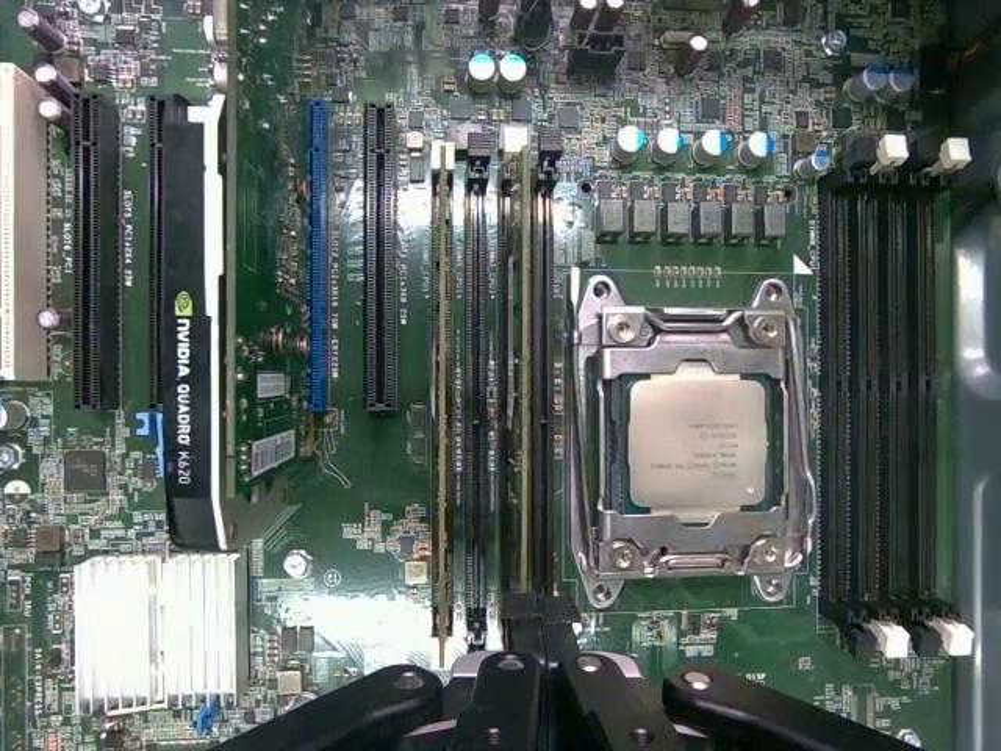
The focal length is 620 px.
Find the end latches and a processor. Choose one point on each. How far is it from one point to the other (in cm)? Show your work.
End latches: at (510, 141), depth ≈ 17.2 cm
Processor: at (698, 441), depth ≈ 18.8 cm
Offset in the image plane ≈ 10.3 cm
Depth offset = 18.8 - 17.2 = 1.6 cm
Distance = √(offset in the image plane² + depth offset²) = √(10.3² + 1.6²) = 10.4 cm
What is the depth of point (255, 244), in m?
0.128
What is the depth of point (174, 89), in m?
0.183
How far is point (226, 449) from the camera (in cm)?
11.8
